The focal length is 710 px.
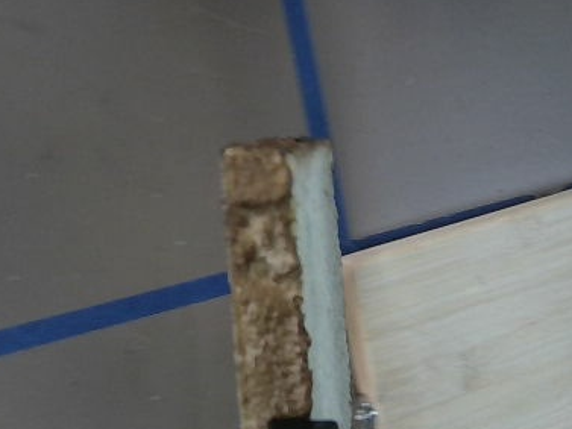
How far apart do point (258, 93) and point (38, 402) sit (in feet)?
0.54

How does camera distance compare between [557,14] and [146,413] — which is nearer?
[146,413]

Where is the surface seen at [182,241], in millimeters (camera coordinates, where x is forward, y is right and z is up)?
(310, -46, -12)

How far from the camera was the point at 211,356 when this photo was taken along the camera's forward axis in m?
0.32

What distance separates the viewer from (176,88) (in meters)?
0.30

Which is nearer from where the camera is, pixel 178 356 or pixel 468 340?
pixel 178 356

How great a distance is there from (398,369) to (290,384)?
0.641 feet

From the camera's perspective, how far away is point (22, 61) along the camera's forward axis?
0.28 meters

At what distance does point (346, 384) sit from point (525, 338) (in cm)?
21.1

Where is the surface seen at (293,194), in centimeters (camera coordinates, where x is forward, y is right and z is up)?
(16.2, 0.2, 0.5)

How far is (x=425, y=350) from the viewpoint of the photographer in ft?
1.13

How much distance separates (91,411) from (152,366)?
0.104 ft

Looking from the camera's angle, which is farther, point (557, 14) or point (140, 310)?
point (557, 14)

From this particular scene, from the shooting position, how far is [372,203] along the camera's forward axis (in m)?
0.34

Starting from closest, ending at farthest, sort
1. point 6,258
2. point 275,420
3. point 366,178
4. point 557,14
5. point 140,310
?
point 275,420 → point 6,258 → point 140,310 → point 366,178 → point 557,14

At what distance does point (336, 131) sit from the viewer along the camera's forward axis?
1.089ft

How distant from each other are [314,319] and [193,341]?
0.16 meters

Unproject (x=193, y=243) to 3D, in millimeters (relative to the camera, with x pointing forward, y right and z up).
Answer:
(312, -41, -13)

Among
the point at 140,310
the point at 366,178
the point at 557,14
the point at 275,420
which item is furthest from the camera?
the point at 557,14

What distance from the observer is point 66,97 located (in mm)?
290

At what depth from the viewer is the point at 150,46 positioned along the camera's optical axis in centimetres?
30.0

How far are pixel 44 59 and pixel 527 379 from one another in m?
0.28

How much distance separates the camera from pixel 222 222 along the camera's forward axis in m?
0.32
